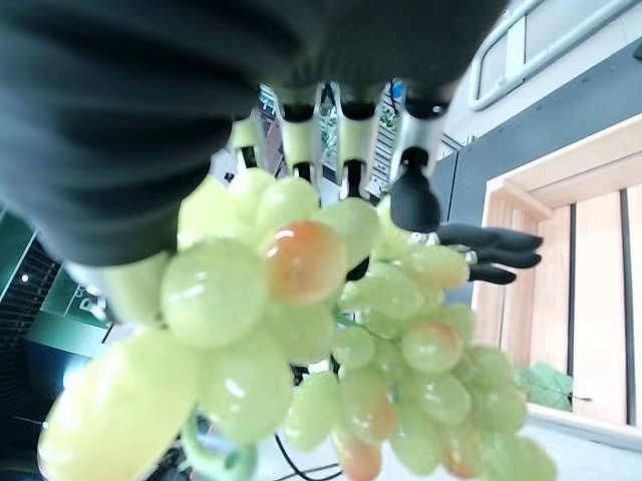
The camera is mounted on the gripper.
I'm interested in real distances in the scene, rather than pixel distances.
- What's the spatial distance between the spot at pixel (246, 233) and the spot at pixel (444, 174)? No need to be exact.
- 101 centimeters
- How far is the spot at pixel (151, 327) away from the spot at pixel (422, 182)? No need to be exact.
- 10 centimeters
- Please estimate how far the spot at pixel (244, 384) lies from the spot at pixel (120, 387). No need to be exact.
- 3 centimeters
